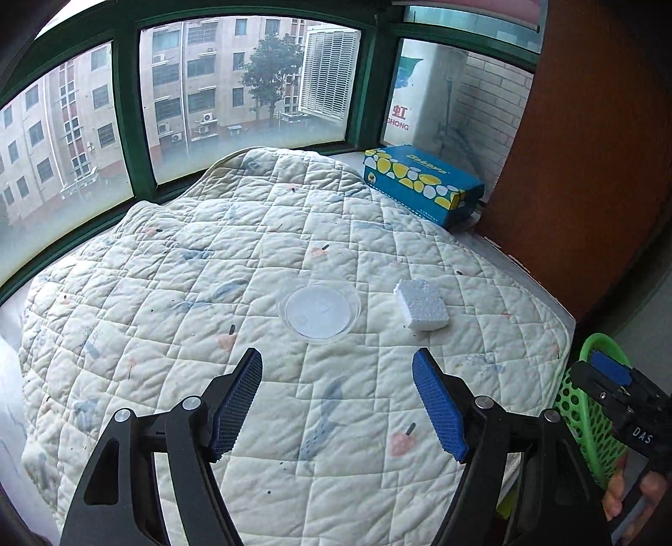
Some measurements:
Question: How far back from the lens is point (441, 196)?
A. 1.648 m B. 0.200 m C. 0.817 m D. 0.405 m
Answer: D

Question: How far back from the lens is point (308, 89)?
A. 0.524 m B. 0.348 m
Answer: A

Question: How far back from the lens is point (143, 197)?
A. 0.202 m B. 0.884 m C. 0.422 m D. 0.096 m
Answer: C

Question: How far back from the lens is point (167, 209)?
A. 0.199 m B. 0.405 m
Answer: B

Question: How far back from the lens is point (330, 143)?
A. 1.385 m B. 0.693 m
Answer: B

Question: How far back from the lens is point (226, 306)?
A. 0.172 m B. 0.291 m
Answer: B

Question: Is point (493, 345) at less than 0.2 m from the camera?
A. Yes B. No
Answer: B

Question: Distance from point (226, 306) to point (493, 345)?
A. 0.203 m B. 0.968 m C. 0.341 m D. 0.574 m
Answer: C

